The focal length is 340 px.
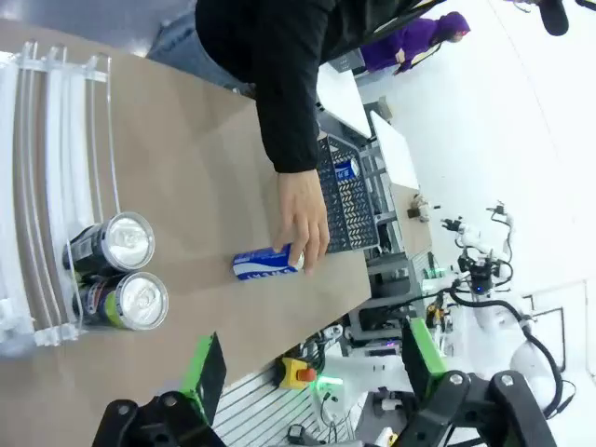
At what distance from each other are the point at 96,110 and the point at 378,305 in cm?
284.9

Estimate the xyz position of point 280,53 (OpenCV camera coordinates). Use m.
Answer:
(-0.038, -0.293, 0.471)

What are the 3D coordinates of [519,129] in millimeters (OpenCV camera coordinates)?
(2817, -1461, 3644)

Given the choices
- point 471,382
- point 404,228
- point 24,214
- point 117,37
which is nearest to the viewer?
point 471,382

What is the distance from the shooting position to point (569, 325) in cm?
320.1

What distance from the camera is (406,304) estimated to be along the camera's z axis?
2.96 meters

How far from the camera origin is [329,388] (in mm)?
968

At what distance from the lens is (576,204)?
325.3 centimetres

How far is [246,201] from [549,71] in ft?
16.02

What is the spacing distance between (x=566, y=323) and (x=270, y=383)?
4182 millimetres

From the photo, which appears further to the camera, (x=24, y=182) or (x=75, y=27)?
(x=75, y=27)

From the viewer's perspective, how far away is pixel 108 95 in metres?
0.43

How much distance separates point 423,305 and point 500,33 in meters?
4.01

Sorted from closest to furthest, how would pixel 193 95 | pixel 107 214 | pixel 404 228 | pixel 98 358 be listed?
1. pixel 98 358
2. pixel 107 214
3. pixel 193 95
4. pixel 404 228

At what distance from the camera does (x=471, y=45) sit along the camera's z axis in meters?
3.82

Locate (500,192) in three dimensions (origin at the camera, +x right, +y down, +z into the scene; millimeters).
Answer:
(2526, -628, 3821)

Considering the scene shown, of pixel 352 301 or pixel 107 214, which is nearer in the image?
pixel 107 214

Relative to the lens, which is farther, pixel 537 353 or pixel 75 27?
pixel 75 27

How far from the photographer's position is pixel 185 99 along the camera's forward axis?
1.905 ft

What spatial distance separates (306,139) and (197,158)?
0.21 metres

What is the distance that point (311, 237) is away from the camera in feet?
1.73

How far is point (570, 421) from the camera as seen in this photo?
6.940ft

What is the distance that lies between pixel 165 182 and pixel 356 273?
0.75 metres
